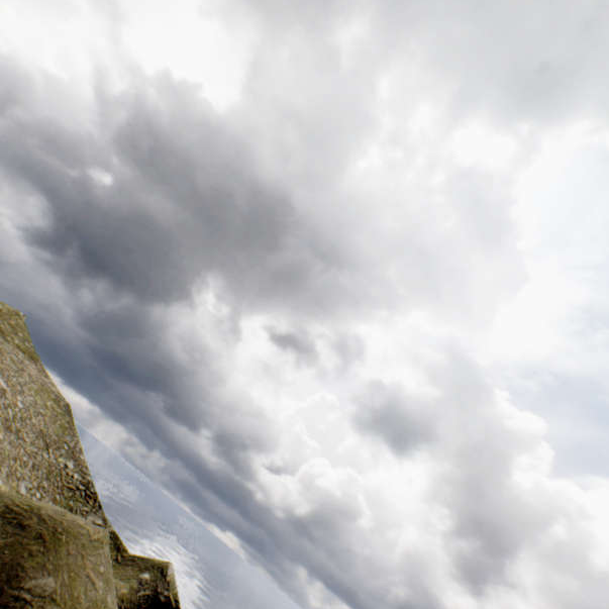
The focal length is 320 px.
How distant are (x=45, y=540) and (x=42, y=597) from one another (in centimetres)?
248

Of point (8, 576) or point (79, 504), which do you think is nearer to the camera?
point (8, 576)

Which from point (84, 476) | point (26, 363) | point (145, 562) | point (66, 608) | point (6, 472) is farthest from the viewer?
point (26, 363)

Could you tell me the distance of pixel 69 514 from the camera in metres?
19.6

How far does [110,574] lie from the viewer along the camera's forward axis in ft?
60.7

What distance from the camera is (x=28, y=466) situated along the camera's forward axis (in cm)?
3494

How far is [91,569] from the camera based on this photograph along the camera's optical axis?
56.5ft

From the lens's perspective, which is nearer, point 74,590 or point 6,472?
point 74,590

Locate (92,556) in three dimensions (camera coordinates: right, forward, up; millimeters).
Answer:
(-11474, 17675, -13722)

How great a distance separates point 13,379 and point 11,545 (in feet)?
110

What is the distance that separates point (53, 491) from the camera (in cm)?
3627

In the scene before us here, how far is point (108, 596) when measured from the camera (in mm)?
17542

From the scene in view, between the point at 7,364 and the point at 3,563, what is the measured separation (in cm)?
3541

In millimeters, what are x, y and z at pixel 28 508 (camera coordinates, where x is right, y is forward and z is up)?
(-14902, 17676, -11070)

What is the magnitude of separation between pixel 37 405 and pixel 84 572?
3455cm

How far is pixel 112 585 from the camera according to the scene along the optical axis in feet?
60.9

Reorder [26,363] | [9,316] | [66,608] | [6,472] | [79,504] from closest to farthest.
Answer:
[66,608] → [6,472] → [79,504] → [26,363] → [9,316]

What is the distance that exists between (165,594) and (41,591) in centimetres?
2423

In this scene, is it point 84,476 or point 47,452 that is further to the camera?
point 84,476

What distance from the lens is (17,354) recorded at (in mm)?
50110

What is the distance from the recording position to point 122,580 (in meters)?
31.0

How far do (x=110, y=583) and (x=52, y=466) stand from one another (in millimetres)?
27782

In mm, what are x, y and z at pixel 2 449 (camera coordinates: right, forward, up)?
(-29373, 31826, -14207)
